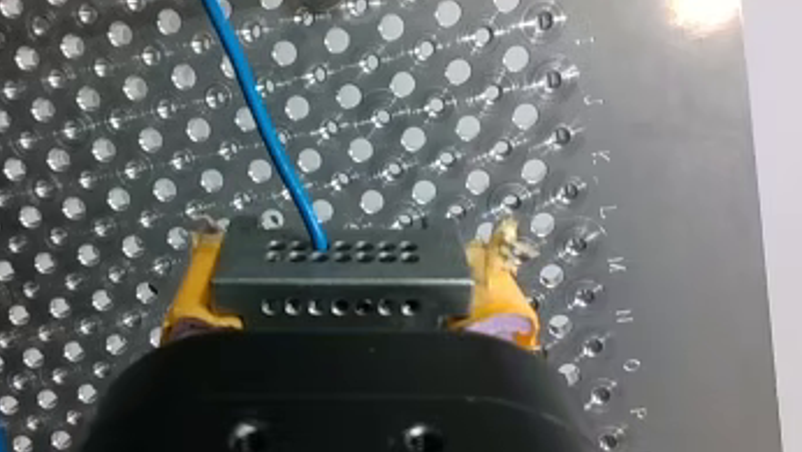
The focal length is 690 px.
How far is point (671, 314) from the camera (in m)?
0.256
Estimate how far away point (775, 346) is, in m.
0.254
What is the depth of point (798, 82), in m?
0.231
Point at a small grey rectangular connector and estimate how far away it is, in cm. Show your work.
Pixel: (390, 281)
Endpoints: (214, 274), (469, 274)
Size in pixels = 469 - 214 = 255 px
Real size ≈ 4.3 cm
Depth = focal length · real size / size in pixels = 690 · 4.3 / 255 = 11.6 cm
